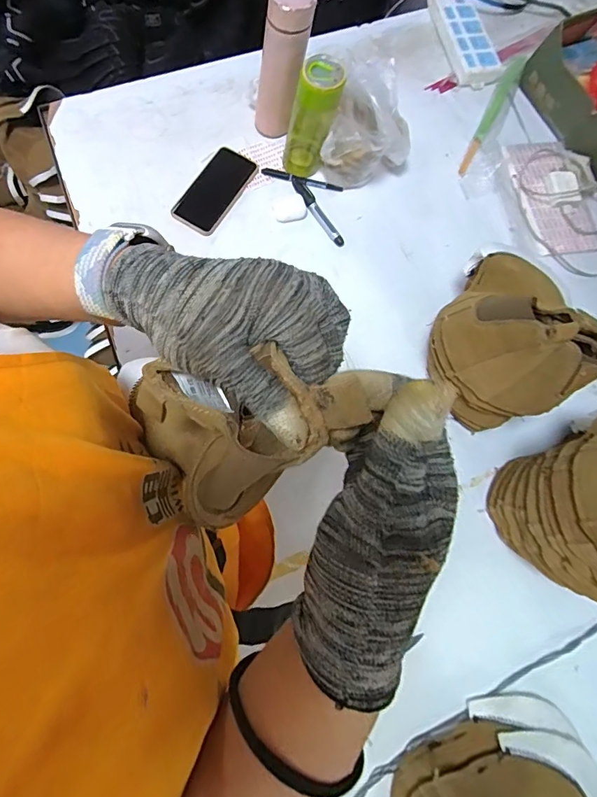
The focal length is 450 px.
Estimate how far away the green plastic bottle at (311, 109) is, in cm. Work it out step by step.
Edges: (328, 56), (298, 177)
True span: about 19.4 cm
Span in the image = sqrt((328 - 298)^2 + (177 - 56)^2) = 125 px
Depth = focal length * true span / span in the image = 450 * 19.4 / 125 = 69.8 cm
